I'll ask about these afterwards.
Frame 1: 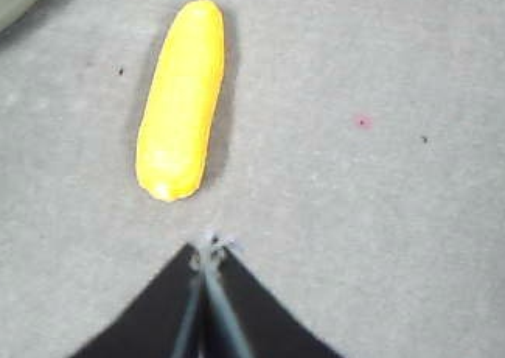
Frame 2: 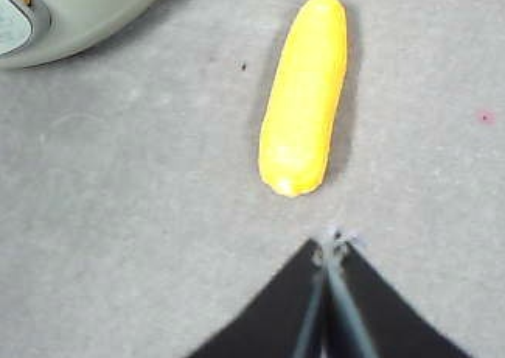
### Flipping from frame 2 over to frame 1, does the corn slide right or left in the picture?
Left

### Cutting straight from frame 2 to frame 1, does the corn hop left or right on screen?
Left

